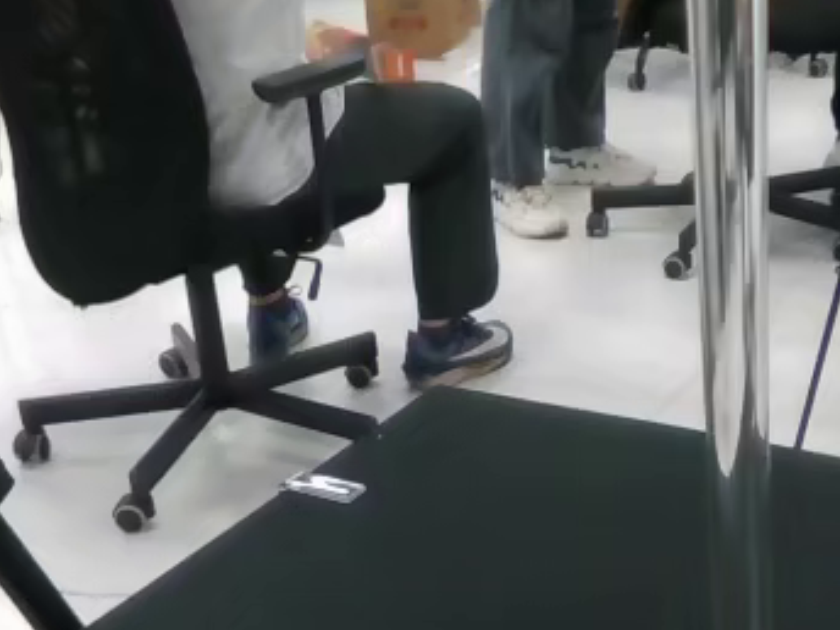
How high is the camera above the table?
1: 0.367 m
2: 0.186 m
1: 0.367 m
